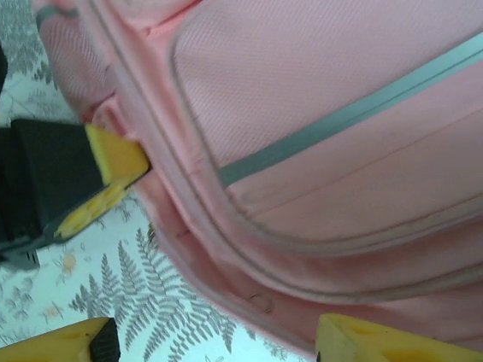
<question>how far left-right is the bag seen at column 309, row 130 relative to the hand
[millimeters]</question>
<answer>right 47 mm</answer>
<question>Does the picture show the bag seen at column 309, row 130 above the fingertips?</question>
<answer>yes</answer>
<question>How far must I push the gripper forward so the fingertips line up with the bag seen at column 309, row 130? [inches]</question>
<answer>3.7 in</answer>
